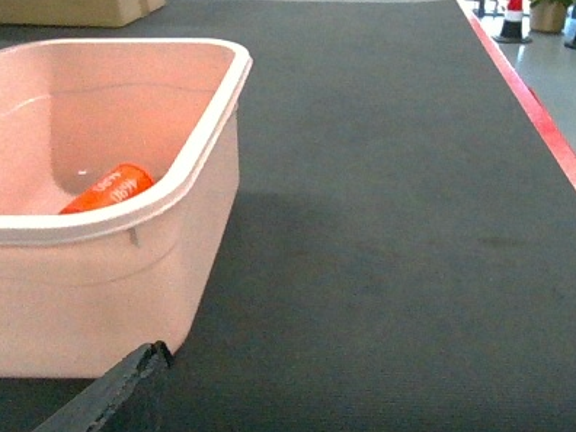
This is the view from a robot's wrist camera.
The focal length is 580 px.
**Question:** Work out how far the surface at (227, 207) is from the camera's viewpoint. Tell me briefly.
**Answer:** 54.1cm.

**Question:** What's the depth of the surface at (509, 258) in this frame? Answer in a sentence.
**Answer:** The surface at (509, 258) sits about 50.0cm away.

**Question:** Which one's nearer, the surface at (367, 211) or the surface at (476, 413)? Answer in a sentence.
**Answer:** That's the surface at (476, 413).

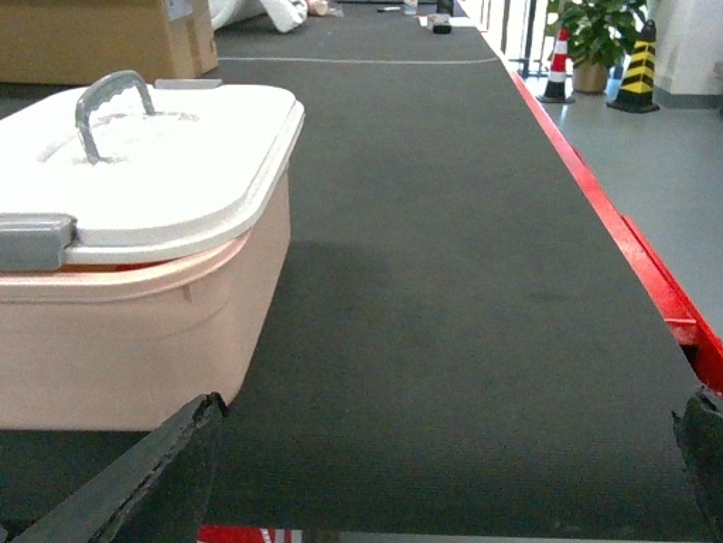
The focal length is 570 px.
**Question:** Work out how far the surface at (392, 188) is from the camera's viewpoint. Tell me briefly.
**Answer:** 77.5cm.

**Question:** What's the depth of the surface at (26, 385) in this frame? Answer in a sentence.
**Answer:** The surface at (26, 385) sits about 35.6cm away.

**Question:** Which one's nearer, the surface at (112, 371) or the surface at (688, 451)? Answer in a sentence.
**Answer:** That's the surface at (688, 451).

